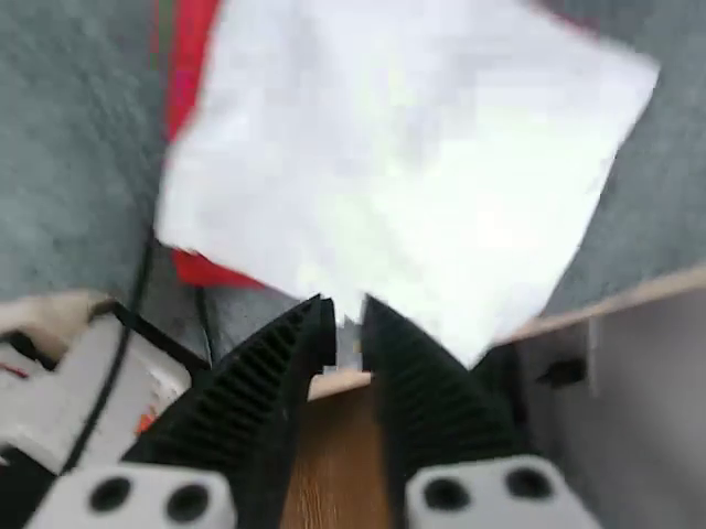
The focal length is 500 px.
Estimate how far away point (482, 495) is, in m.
0.072
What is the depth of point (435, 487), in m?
0.075
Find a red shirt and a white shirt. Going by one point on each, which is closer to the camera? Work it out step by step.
Red shirt: pixel (184, 44), depth ≈ 20.6 cm
White shirt: pixel (408, 166), depth ≈ 23.4 cm
Compare the depths: 20.6 < 23.4
Answer: red shirt
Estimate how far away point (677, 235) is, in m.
0.276
